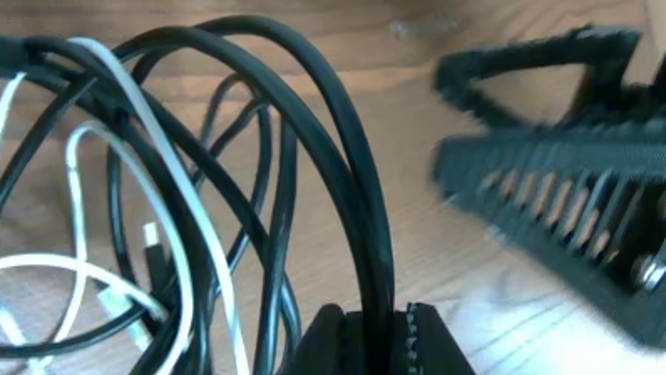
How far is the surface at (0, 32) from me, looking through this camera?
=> ~25.5 cm
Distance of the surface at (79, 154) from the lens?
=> ~27.5 cm
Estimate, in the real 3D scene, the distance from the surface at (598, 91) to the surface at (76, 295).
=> ~24.7 cm
